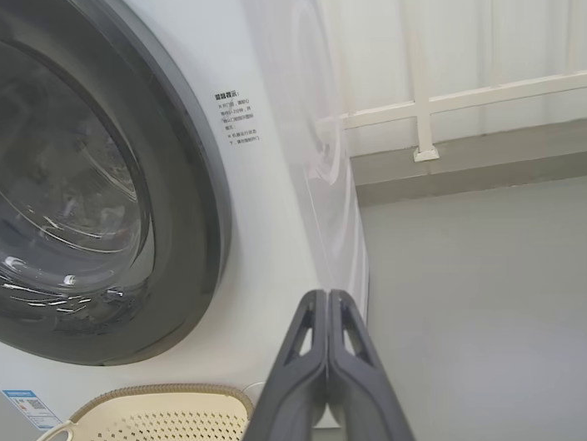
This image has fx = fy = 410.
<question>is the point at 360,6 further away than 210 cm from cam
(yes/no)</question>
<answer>No.</answer>
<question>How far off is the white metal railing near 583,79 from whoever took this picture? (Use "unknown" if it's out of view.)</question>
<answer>98.4 cm.</answer>
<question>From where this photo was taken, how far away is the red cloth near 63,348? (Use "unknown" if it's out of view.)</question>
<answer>unknown</answer>
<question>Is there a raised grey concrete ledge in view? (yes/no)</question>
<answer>Yes.</answer>
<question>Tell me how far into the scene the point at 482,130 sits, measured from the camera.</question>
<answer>116.8 cm.</answer>
